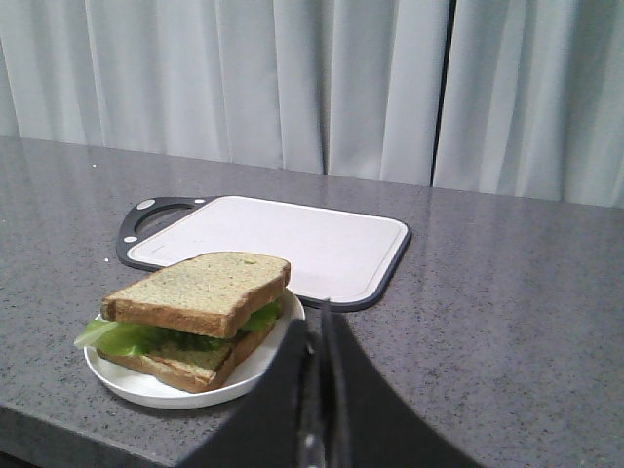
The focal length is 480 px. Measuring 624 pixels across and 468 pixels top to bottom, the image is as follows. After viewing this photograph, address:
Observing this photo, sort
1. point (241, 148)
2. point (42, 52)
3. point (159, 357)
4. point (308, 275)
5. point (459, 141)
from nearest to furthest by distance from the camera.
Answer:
point (159, 357), point (308, 275), point (459, 141), point (241, 148), point (42, 52)

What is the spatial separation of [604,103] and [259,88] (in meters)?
0.55

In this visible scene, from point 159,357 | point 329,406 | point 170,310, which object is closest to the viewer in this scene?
point 329,406

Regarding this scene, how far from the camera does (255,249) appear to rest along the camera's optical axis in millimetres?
587

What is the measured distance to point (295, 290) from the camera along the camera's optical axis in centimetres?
49.8

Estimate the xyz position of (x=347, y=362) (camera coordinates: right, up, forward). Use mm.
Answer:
(7, -26, 90)

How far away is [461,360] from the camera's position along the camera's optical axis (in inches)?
16.02

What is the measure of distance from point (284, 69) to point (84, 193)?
395mm

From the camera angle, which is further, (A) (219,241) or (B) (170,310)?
(A) (219,241)

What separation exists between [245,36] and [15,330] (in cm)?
60.9

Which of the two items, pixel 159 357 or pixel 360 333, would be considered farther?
pixel 360 333

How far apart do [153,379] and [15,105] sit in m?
1.00

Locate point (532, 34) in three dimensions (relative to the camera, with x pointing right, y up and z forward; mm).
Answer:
(326, 274, 706)

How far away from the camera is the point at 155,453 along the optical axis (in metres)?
0.32

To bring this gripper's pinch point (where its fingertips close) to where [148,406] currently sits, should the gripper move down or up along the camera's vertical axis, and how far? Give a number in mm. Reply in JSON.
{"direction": "down", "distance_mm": 100}

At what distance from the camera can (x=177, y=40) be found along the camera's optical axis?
907 millimetres

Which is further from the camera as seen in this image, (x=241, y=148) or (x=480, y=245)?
(x=241, y=148)

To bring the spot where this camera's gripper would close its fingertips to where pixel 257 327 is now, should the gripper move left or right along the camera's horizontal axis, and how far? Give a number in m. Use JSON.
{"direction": "left", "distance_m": 0.046}

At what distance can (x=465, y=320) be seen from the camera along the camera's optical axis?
460 mm

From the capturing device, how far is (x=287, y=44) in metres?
0.82

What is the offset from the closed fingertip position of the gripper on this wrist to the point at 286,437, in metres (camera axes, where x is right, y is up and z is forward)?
(-0.006, 0.002, -0.049)

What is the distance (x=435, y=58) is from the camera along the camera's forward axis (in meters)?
0.76

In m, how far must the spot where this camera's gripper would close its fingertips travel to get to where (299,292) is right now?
0.38

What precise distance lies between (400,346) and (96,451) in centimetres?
24.9

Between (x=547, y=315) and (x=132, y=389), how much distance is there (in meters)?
0.38

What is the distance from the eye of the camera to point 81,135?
1.07 m

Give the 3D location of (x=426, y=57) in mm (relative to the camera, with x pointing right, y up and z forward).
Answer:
(184, 260, 756)
